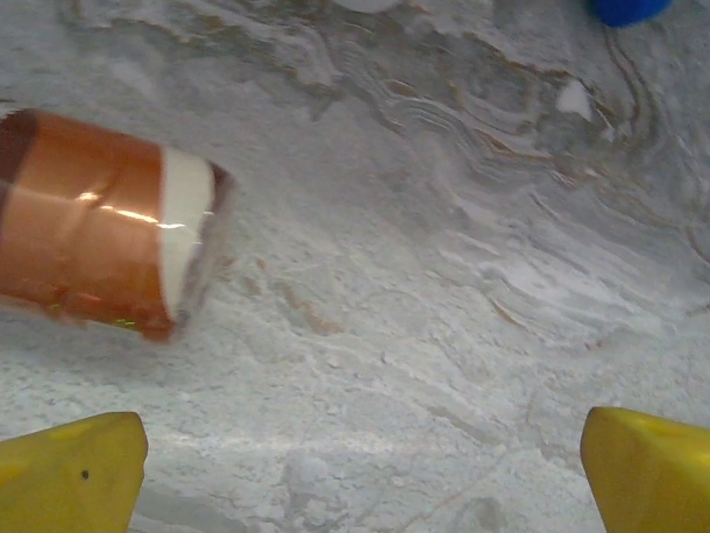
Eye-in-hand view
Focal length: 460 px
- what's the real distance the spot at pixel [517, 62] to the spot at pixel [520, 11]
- 2.4 centimeters
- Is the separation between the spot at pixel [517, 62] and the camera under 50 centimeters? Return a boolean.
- True
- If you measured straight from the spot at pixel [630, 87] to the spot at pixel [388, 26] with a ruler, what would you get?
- 13.8 centimeters
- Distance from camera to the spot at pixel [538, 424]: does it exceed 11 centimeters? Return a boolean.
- True
